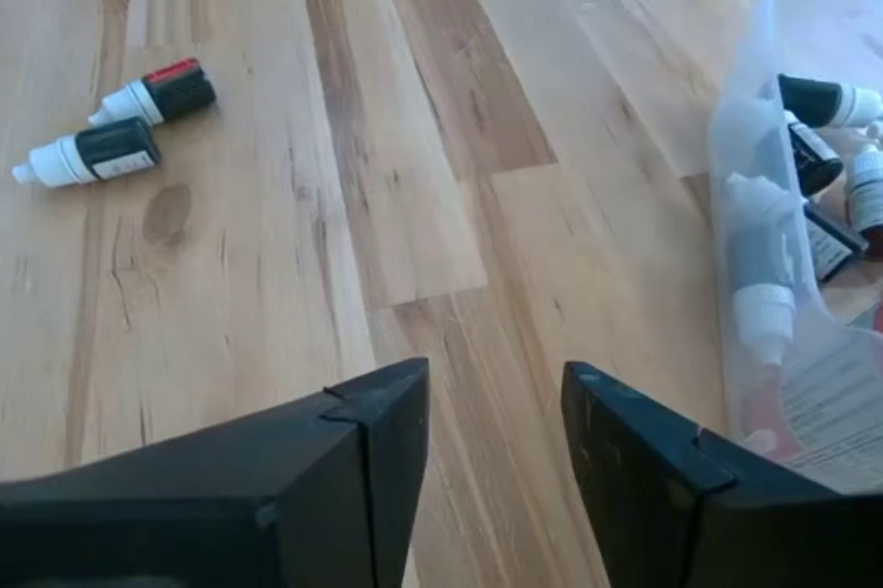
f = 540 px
Query: With respect to the stray bottle at (877, 195), does a leftward slide of the gripper in the camera image move it toward it or away from it?
Result: away from it
Query: Which of the white cap at (765, 305) or the stray bottle at (877, 195) leaves more empty space between itself and the bottom of the image?
Result: the stray bottle
Query: A caption banner slides in from one edge of the photo. From which edge, bottom or top, must it come to cover the white cap at (765, 305) before the stray bottle at (877, 195)?
Result: bottom
Query: Does the white cap at (765, 305) appear somewhere other than right of the photo's centre?
Result: no
